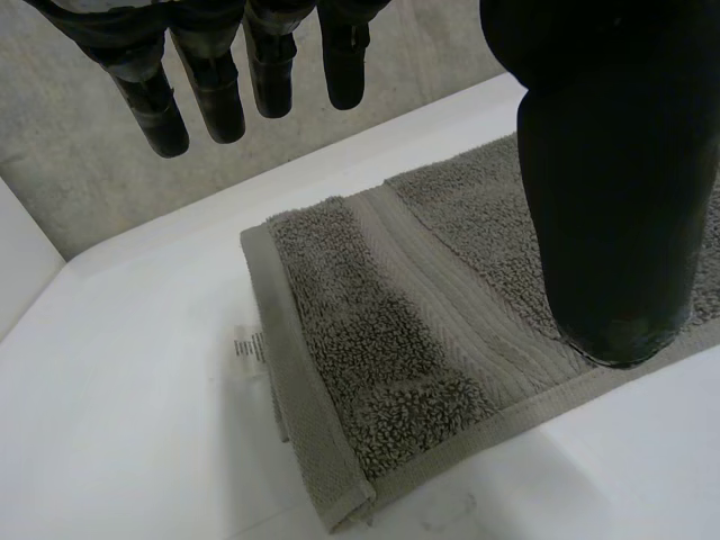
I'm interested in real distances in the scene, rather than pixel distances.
Operator: How far is the spot at (25, 438) from the spot at (323, 142)? Use a full sentence.
Robot: The segment joining the spot at (25, 438) and the spot at (323, 142) has a length of 20.0 inches.
Operator: How far is the spot at (70, 307) from the spot at (191, 397)? Use a full sentence.
Robot: The segment joining the spot at (70, 307) and the spot at (191, 397) has a length of 10.4 inches.
Operator: How far is the spot at (250, 159) from the spot at (432, 69)? Use a full sentence.
Robot: The segment joining the spot at (250, 159) and the spot at (432, 69) has a length of 11.6 inches.
